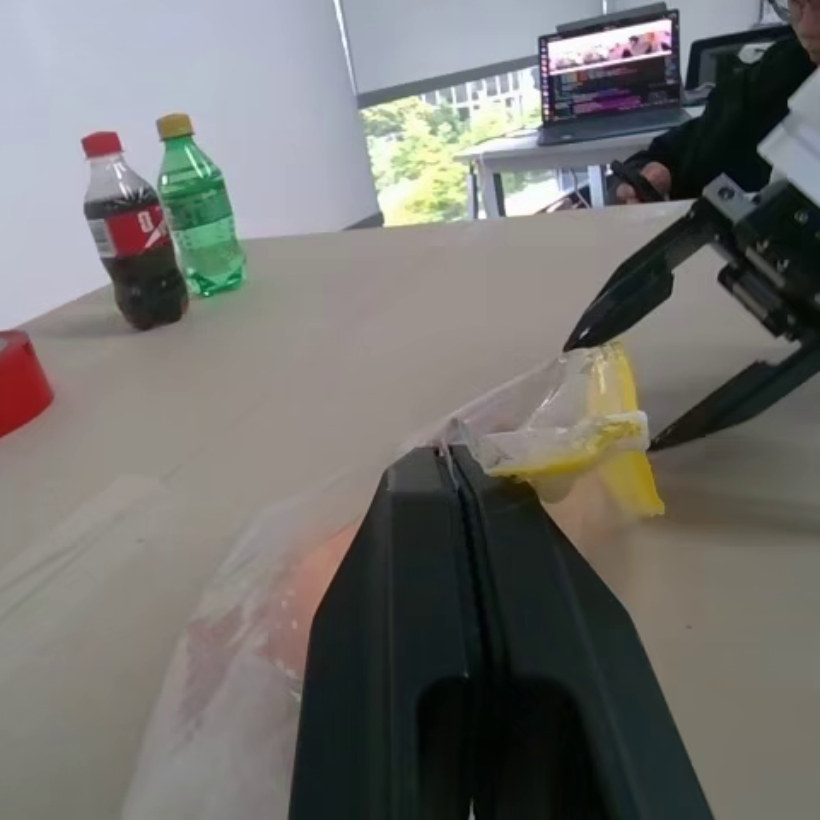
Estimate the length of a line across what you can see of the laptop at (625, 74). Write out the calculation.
Real span ≈ 28.4 cm
Endpoints: (540, 86), (680, 67)
Span in pixels = √((680 − 540)² + (86 − 67)²) = 141 px
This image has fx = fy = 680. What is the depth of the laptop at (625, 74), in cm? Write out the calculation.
Depth = focal length × real span ÷ span in pixels = 680 × 28.4 ÷ 141 = 137.0 cm
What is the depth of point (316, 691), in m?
0.06
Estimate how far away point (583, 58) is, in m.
1.41
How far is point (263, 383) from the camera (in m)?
0.42
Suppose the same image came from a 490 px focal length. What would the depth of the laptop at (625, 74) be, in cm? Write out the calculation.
Depth = focal length × real span ÷ span in pixels = 490 × 28.4 ÷ 141 = 98.7 cm
